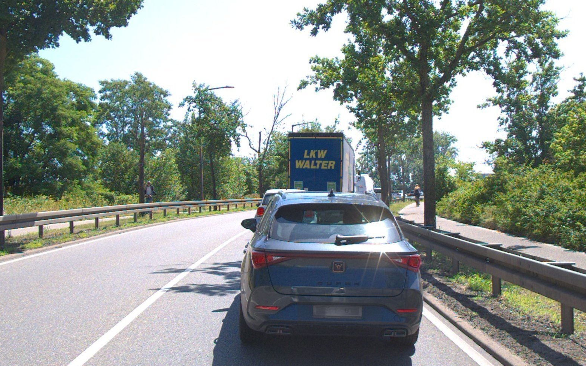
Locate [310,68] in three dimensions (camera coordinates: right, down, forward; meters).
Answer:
(0.87, -5.33, 29.56)

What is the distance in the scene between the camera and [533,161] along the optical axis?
24466 millimetres

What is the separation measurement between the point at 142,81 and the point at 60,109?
23241 mm

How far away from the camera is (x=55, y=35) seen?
15.4 m

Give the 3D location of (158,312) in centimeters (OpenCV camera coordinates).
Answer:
(-162, 149, 728)

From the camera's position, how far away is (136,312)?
7225mm

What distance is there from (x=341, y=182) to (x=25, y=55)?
1604cm

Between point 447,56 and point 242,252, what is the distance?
739 centimetres

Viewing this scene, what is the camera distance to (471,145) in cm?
2662

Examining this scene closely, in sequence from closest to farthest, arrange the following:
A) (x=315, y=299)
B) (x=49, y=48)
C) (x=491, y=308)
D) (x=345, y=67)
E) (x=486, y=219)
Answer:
(x=315, y=299), (x=491, y=308), (x=49, y=48), (x=486, y=219), (x=345, y=67)

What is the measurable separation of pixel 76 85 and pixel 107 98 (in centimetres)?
1955

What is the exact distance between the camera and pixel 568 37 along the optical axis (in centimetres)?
1257

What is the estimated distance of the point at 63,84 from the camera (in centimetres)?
4361

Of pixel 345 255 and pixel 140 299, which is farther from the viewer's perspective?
pixel 140 299

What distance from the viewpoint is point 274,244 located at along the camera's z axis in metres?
5.09

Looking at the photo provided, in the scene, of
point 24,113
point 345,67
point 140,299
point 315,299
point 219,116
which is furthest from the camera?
point 24,113

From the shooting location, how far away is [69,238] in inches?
627

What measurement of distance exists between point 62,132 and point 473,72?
3183 cm

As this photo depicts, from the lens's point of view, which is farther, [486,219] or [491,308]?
[486,219]

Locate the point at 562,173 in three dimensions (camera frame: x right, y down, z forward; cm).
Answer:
(762, -24, 1718)

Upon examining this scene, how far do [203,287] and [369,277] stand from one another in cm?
478

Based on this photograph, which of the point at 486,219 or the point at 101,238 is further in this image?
the point at 486,219

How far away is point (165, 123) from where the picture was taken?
62.8m
